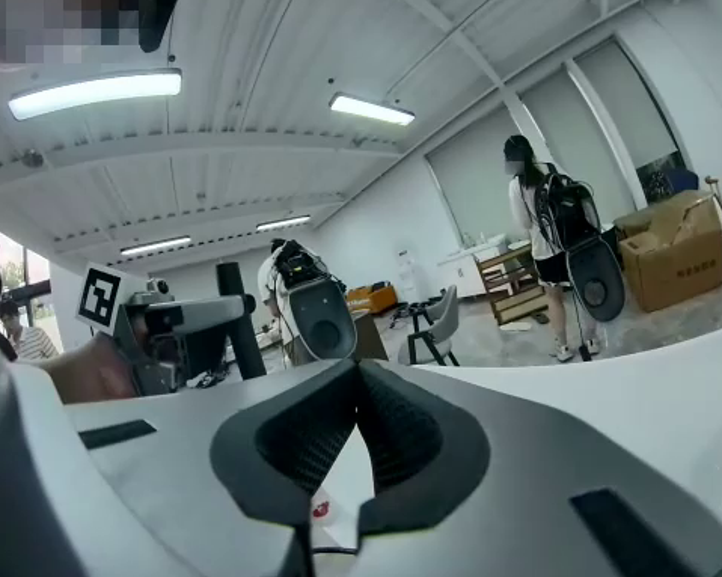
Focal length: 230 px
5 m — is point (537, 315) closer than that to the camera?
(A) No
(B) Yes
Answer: B
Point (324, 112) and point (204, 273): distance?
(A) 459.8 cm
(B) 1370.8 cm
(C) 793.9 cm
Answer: A
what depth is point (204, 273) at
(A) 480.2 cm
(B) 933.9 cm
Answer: A
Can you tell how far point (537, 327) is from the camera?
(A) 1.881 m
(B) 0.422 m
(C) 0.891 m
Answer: A
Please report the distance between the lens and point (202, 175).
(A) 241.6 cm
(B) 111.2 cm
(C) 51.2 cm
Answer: A
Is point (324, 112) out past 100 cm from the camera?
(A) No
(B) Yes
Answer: B
